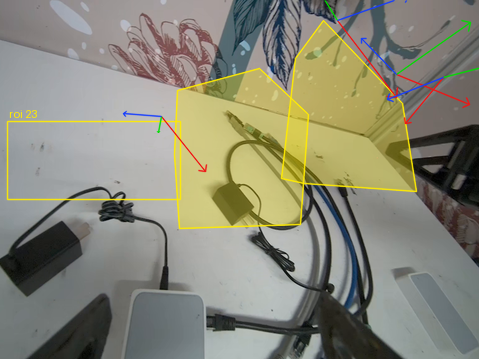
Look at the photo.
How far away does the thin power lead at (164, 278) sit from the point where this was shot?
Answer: Approximately 21.1 centimeters
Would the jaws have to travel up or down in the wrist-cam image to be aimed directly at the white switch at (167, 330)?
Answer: Down
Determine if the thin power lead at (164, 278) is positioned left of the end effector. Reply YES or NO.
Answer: YES
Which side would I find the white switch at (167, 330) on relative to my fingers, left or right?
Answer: Left
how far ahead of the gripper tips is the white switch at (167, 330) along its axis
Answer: Approximately 4.7 centimeters
